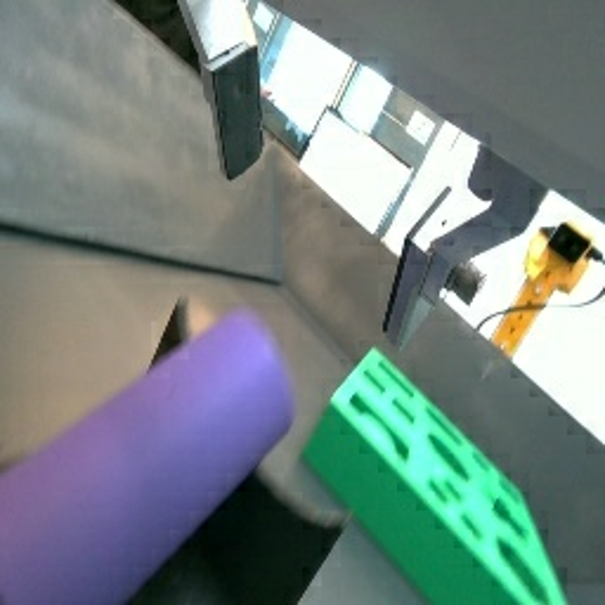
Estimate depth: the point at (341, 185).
98.8 in
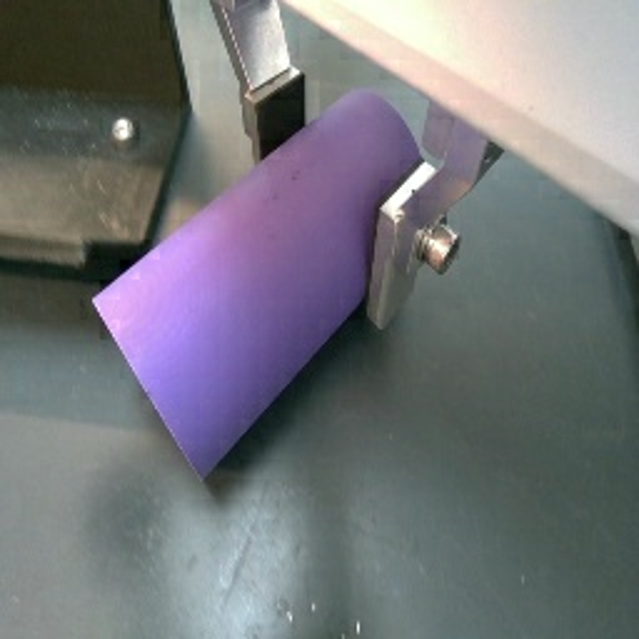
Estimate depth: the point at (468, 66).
2.5 in
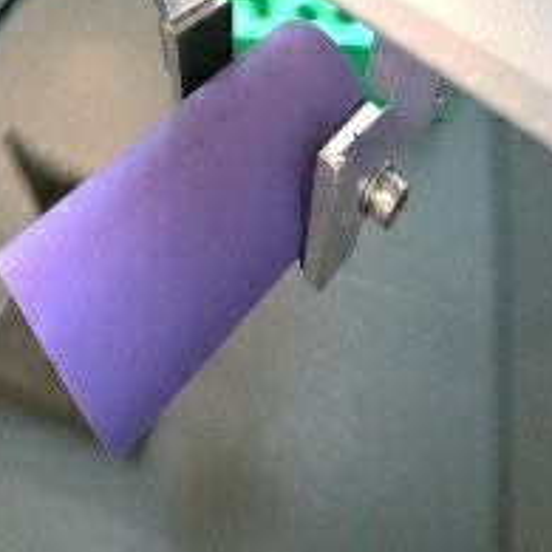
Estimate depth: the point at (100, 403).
3.9 in
